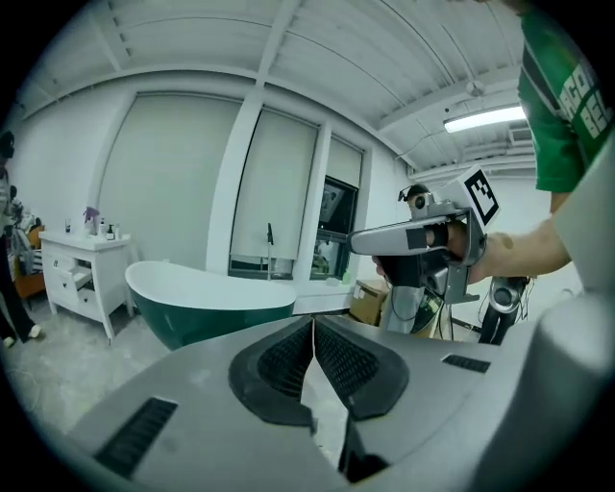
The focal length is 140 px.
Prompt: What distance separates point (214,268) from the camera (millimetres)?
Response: Its depth is about 1253 millimetres.

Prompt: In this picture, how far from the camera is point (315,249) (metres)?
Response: Approximately 2.062 metres.

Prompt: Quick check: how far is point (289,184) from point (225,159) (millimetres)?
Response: About 770 millimetres.

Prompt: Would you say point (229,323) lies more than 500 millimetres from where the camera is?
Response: Yep

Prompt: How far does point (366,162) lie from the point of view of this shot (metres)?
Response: Maybe 2.020 metres.

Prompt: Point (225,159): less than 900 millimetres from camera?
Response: Nope

